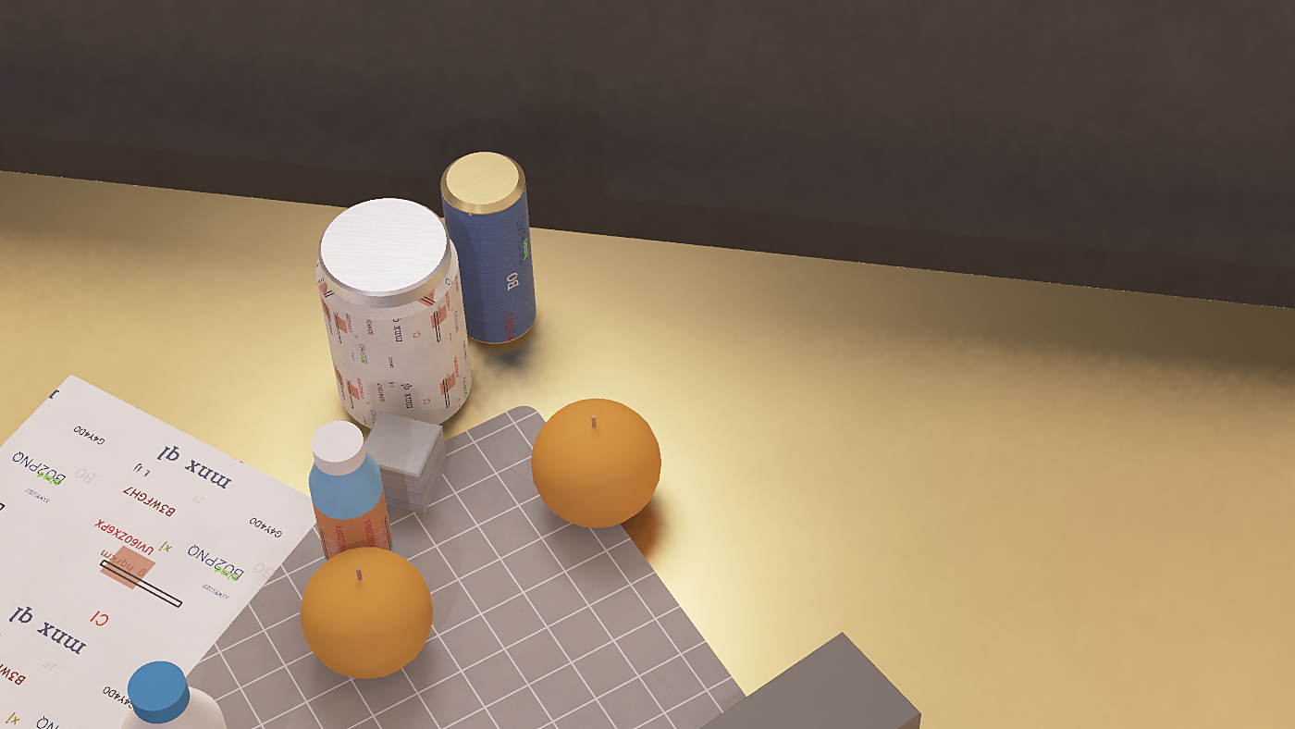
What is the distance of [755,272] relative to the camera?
1579 mm

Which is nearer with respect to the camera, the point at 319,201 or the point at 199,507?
the point at 199,507

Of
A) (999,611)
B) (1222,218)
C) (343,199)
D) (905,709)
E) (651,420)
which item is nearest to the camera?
(905,709)

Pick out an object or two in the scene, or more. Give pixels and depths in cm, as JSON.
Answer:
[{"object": "bottle", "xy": [347, 491], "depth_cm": 135.5}, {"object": "jar", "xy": [394, 312], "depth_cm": 140.3}]

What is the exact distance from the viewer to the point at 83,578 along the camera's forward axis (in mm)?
1431

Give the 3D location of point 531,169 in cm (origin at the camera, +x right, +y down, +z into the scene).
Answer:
(-8.5, -14.3, 171.3)

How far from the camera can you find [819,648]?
1.34 m

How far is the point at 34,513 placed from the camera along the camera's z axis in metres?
1.46

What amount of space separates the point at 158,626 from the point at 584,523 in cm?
26.4

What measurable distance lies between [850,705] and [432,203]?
606 millimetres

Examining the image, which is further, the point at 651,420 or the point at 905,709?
the point at 651,420

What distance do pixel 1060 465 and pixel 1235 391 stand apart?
5.21 inches

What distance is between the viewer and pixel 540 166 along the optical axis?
1708mm

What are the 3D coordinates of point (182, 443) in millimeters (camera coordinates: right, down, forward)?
(-298, 51, 1495)

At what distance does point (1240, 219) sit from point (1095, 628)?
1.259ft

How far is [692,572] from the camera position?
1426 mm

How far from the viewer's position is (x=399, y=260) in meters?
1.41

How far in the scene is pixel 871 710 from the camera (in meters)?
1.32
